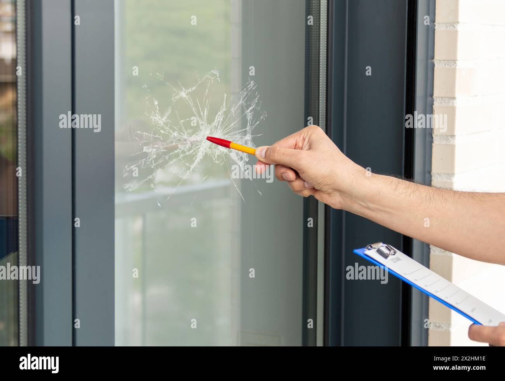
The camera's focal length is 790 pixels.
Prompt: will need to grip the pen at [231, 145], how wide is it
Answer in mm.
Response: 9 millimeters

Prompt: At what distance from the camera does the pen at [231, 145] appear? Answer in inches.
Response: 43.3 inches

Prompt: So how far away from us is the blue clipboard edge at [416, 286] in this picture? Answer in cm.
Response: 103.6 centimeters

